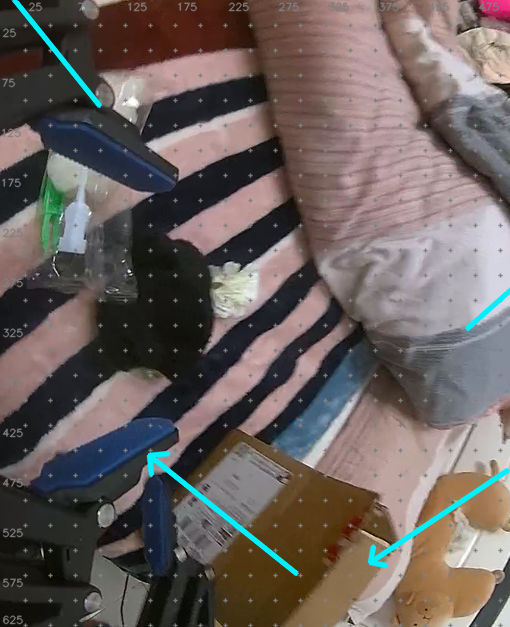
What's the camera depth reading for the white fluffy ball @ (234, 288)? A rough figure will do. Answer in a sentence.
Measured from the camera, the white fluffy ball @ (234, 288) is 276 mm away.

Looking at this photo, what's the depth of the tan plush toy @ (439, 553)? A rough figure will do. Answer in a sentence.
Along the camera's viewing axis, the tan plush toy @ (439, 553) is 526 mm out.

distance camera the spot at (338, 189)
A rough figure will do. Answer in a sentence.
From where the picture was taken, the spot at (338, 189) is about 302 mm away.

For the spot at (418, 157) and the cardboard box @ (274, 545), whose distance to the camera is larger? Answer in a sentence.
Looking at the spot at (418, 157) and the cardboard box @ (274, 545), the one further back is the spot at (418, 157).

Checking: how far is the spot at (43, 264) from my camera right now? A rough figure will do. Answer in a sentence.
The camera depth at the spot at (43, 264) is 197 mm.

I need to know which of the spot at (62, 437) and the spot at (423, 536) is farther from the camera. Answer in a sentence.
Out of the spot at (62, 437) and the spot at (423, 536), the one further from the camera is the spot at (423, 536).

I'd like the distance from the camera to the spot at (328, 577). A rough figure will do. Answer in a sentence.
From the viewpoint of this photo, the spot at (328, 577) is 287 mm away.

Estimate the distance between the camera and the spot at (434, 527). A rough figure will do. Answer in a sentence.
The spot at (434, 527) appears at a camera distance of 576 mm.

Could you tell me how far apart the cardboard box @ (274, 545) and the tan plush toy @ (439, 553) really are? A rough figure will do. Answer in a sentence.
Between the cardboard box @ (274, 545) and the tan plush toy @ (439, 553), the distance is 621 mm.

